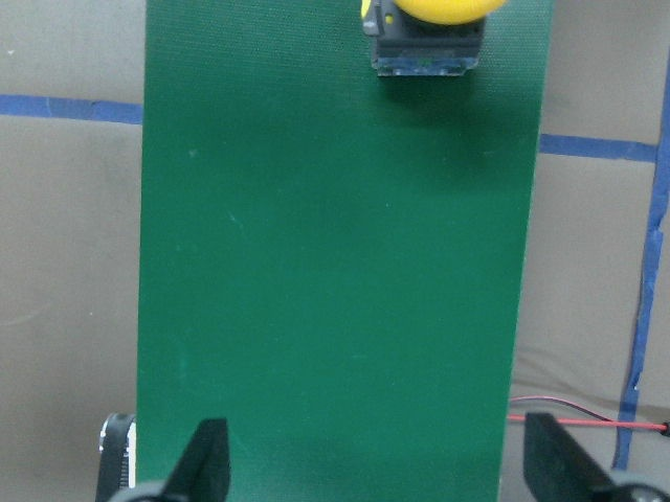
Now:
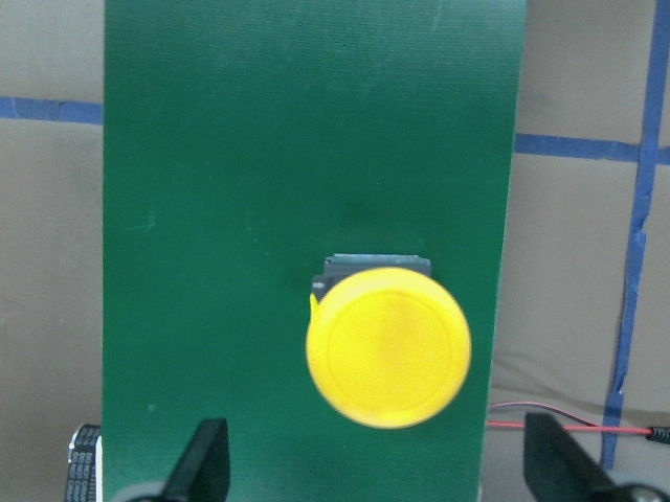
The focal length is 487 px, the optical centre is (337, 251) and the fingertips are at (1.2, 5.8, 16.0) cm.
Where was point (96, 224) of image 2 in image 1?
[127, 219]
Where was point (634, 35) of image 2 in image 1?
[652, 36]
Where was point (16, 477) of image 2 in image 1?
[47, 464]
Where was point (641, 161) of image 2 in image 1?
[658, 161]
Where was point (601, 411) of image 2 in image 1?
[616, 407]
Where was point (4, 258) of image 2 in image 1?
[37, 253]
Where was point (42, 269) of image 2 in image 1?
[73, 263]
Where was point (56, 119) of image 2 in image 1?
[88, 118]
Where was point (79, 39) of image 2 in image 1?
[112, 41]
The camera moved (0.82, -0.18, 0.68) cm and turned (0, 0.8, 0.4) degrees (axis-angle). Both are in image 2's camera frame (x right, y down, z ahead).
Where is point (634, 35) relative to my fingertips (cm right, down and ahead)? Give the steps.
Match in image 1: (652, 36)
Lens distortion: small
Corrected for the turn = (652, 36) rotated by (0, -0.8, -0.4) degrees = (641, 36)
Parallax in x = 641 - 634 = 7 px, too small to triangulate
Depth by eye ≈ 24.7 cm
Right of the camera ≈ 15.2 cm
Down from the camera ≈ -11.1 cm
Offset = (right, down, depth) - fingertips = (15.2, -11.1, 24.7) - (1.2, 5.8, 16.0) = (14.0, -16.9, 8.7) cm
If I closed now, would that point be between the fingertips? no
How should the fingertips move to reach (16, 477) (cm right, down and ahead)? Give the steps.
Match in image 1: (47, 464)
Lens distortion: small
Corrected for the turn = (47, 464) rotated by (0, -0.8, -0.4) degrees = (39, 468)
Parallax in x = 39 - 16 = 23 px
Pixels from centre = 39 - 337 = -298 px
Depth = (focal length * move right - pixels from centre * move ahead) / parallax = (487 * 0.82 - (-298) * 0.68) / 23 = (399.34 - (-202.64)) / 23 = 601.98 / 23 = 26.2 cm
Right of the camera ≈ -17.4 cm
Down from the camera ≈ 12.3 cm
Offset = (right, down, depth) - fingertips = (-17.4, 12.3, 26.2) - (1.2, 5.8, 16.0) = (-18.6, 6.5, 10.2) cm
If I closed now, would that point be between the fingertips? no
